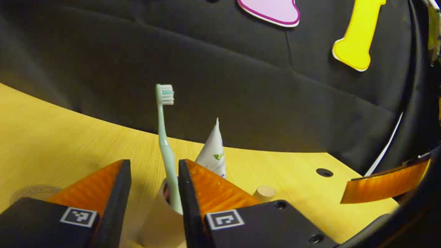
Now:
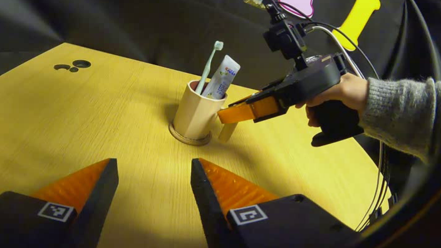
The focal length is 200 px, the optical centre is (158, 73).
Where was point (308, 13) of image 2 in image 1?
[292, 19]
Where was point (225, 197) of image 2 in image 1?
on the gripper
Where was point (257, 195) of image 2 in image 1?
on the gripper
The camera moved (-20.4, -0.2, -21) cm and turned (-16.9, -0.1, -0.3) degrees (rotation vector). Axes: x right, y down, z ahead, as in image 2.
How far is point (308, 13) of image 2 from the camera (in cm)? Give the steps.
In image 1: (292, 19)
Lens distortion: too large to triangulate
Estimated depth ≈ 48.6 cm
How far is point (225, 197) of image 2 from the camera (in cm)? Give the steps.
In image 1: it moves with the camera, so can't triangulate
Estimated depth ≈ 9.2 cm
